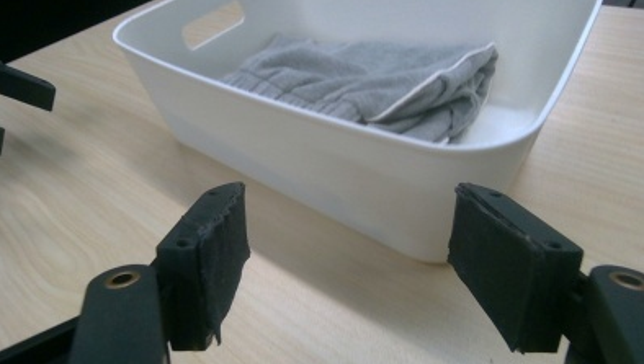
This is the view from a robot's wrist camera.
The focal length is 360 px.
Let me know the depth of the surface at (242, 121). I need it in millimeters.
191mm.
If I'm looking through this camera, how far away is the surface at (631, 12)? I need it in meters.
0.402m.
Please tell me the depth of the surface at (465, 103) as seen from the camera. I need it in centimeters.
24.0cm.
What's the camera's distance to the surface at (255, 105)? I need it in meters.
0.168m.
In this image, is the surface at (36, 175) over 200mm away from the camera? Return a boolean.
True
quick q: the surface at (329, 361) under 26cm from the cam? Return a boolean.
True
